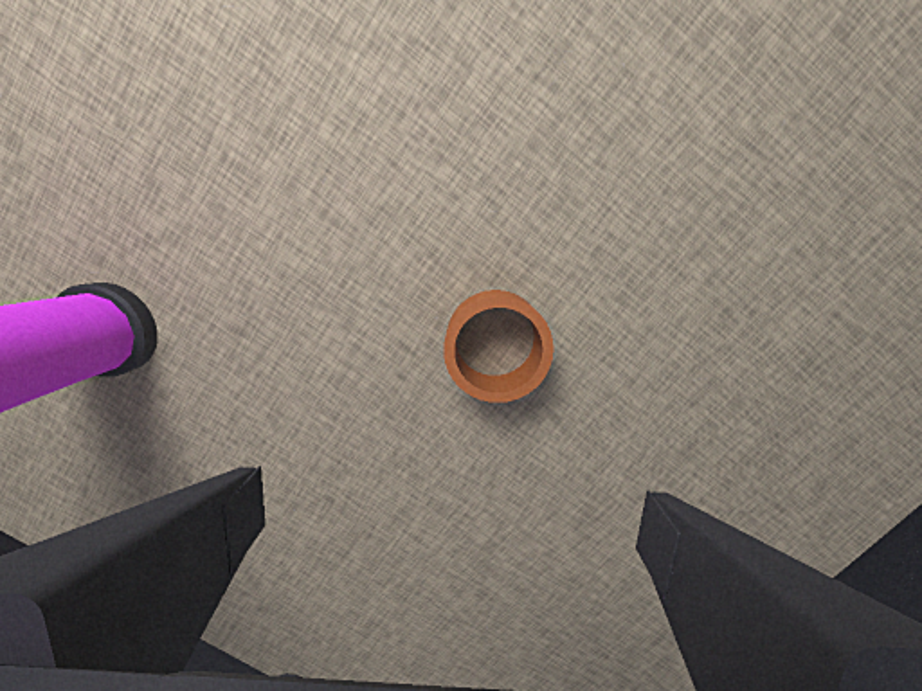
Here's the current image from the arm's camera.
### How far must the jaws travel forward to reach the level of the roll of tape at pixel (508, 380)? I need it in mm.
Roughly 275 millimetres

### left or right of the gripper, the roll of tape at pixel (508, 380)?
Right

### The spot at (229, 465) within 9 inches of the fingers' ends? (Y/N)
N

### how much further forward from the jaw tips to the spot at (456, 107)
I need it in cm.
Roughly 29.8 centimetres

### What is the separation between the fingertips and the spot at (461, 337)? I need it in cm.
Roughly 29.8 centimetres

